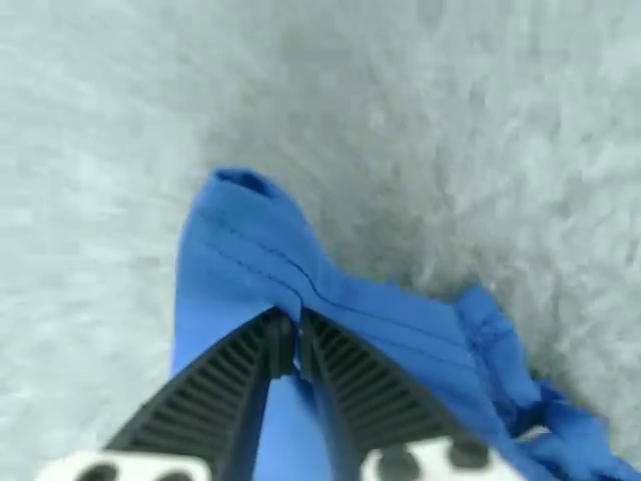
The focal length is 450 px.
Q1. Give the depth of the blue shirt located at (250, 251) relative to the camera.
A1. 12.2 centimetres

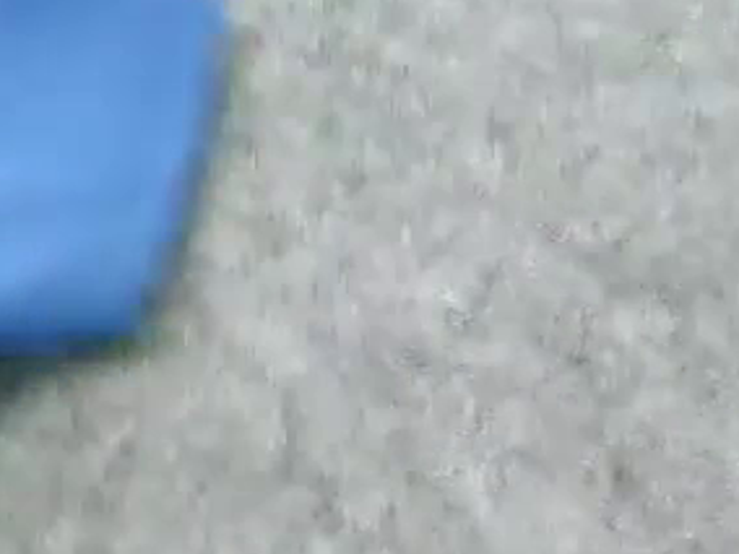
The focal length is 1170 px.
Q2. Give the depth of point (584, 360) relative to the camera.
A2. 22.2 centimetres

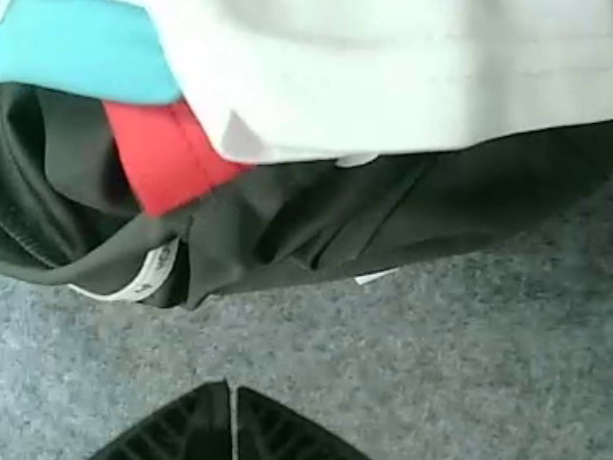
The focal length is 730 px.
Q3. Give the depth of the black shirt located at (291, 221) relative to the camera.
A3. 19.7 centimetres

